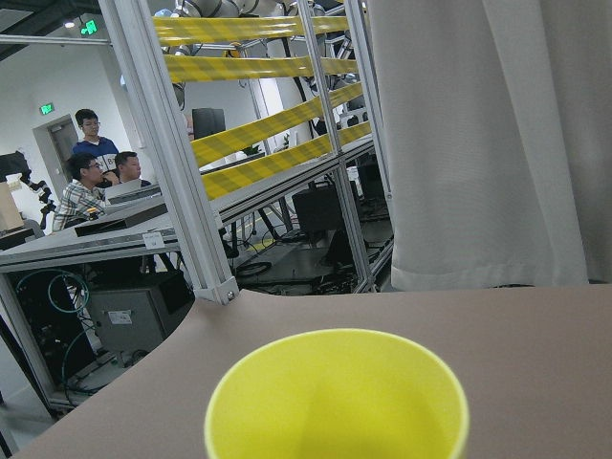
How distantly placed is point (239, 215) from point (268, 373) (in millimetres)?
1371

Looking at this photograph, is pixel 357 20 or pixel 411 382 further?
pixel 357 20

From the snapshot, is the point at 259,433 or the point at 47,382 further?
the point at 47,382

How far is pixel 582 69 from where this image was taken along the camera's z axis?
782 millimetres

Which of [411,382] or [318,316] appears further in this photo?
[318,316]

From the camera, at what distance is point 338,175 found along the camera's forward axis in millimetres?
2295

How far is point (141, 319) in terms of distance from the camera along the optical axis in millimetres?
1946

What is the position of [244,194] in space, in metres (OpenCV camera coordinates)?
(-0.221, -0.131, 1.588)

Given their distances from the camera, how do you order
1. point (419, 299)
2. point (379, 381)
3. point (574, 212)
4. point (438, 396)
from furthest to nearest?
1. point (574, 212)
2. point (419, 299)
3. point (379, 381)
4. point (438, 396)

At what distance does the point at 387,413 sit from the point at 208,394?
168 mm

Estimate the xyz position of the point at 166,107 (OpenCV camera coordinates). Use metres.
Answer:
(-0.131, -0.116, 0.417)

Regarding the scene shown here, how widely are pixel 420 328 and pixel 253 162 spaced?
1.429 metres

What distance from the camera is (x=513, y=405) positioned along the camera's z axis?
0.227 m

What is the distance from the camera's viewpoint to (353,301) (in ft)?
1.295

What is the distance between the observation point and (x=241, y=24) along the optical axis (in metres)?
1.717

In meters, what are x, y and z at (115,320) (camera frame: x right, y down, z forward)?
(-0.874, 0.410, 2.034)

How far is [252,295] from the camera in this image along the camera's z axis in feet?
1.498

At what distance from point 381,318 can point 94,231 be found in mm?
1614

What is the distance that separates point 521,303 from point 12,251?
2046mm

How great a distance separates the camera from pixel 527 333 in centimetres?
28.3

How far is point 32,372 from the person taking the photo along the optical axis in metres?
2.042

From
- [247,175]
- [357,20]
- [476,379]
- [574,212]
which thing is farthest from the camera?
[247,175]

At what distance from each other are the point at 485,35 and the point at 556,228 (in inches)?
14.78
